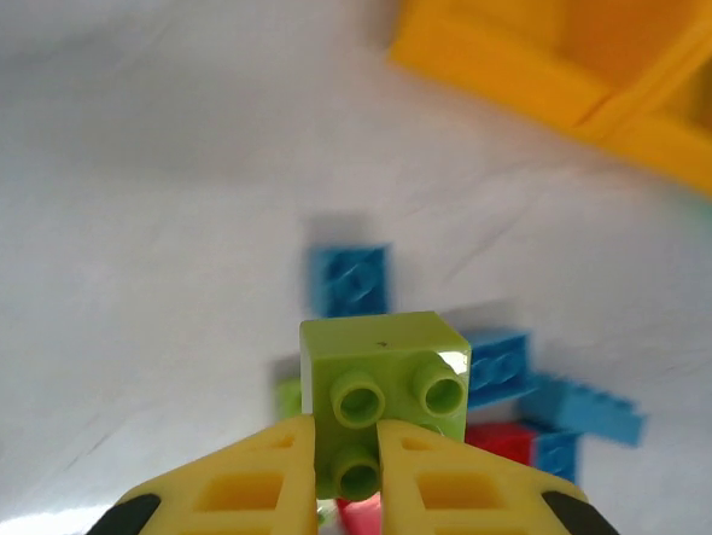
**What's the distance from my viewpoint to the lime green brick located at (383, 372)? A rough figure will do.**
approximately 9 cm

**What's the distance from my viewpoint to the surface at (320, 412)? A rough figure will do.**
approximately 9 cm

**What's the distance from my viewpoint to the surface at (659, 358)? A rough figure will do.**
approximately 31 cm

**What's the distance from my viewpoint to the surface at (642, 131)? A rough figure will do.**
approximately 24 cm

